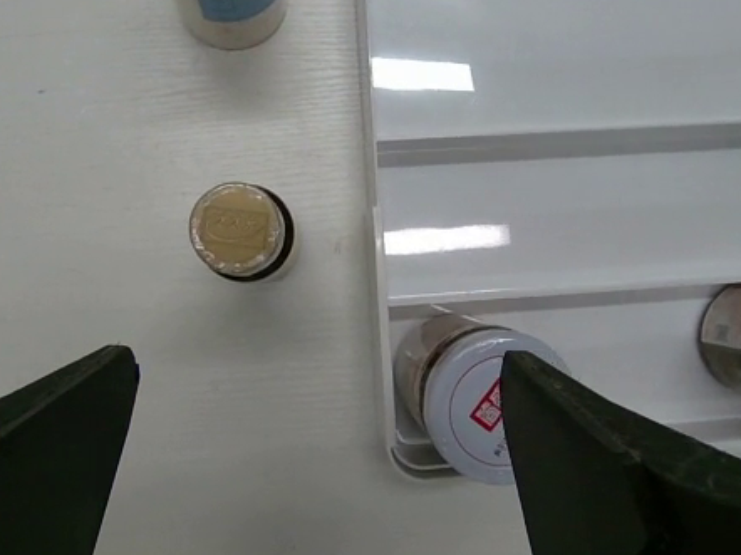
> The tray seen at (601, 131), left of the hand or right of it?
Right, I think.
> what's the forward distance to the tray seen at (601, 131) from the fingertips along the tool axis
20.7 cm.
